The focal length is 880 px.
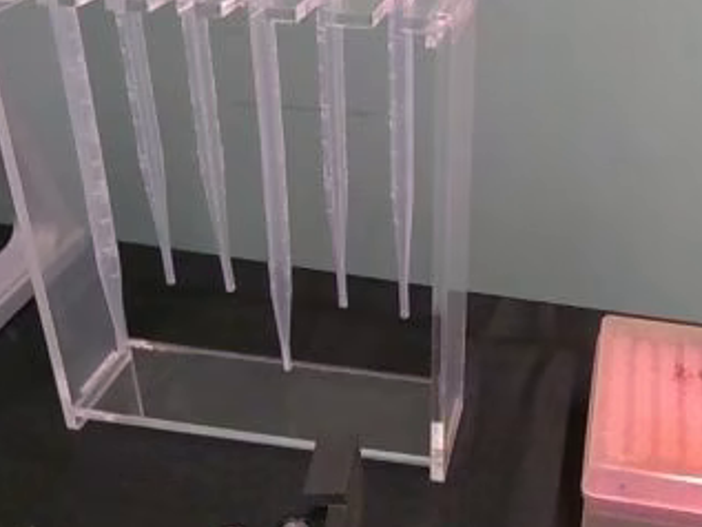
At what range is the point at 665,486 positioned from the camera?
0.266m

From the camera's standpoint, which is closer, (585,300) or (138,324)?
(138,324)

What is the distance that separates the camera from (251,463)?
1.162 ft

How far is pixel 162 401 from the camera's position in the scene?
38.0 cm

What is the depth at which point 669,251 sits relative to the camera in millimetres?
722

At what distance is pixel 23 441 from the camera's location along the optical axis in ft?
1.225

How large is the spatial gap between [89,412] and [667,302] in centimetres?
54.0

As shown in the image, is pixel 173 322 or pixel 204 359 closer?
pixel 204 359

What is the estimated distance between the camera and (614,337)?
0.322 metres

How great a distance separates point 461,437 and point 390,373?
0.048 m

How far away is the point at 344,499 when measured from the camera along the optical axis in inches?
5.90

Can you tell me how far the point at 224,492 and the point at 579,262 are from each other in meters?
0.485

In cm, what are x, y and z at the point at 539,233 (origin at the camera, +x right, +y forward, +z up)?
(16.4, 74.9, 2.6)

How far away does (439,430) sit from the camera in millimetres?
336

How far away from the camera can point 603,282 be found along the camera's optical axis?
29.90 inches

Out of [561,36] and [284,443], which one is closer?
[284,443]

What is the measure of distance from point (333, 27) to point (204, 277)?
8.16 inches

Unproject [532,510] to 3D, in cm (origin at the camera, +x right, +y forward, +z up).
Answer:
(6.7, 32.5, -9.1)

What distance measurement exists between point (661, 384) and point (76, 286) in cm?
22.2

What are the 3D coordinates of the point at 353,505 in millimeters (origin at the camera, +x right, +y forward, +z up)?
(1, 153, -41)

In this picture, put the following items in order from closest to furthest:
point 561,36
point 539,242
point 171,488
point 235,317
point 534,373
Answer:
1. point 171,488
2. point 534,373
3. point 235,317
4. point 561,36
5. point 539,242

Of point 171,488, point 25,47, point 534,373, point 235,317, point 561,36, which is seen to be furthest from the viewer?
point 561,36

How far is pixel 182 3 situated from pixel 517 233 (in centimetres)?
52.8
